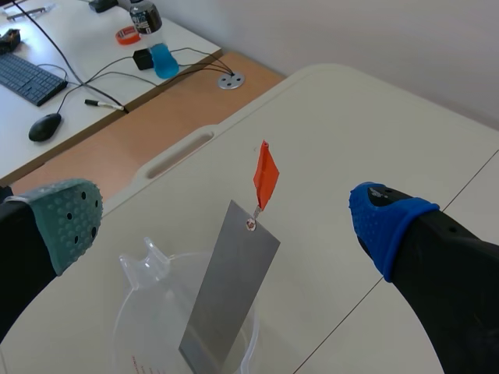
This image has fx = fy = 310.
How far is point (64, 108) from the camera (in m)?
0.86
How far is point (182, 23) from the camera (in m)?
1.06
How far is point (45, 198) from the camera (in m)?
0.08
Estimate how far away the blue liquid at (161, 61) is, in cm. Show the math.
Real size ~ 6.0 cm
Endpoints: (154, 65), (172, 56)
Size in pixels = sqrt((172 - 154)**2 + (65 - 56)**2) = 20 px
Depth = focal length * real size / size in pixels = 310 * 6.0 / 20 = 93.0 cm
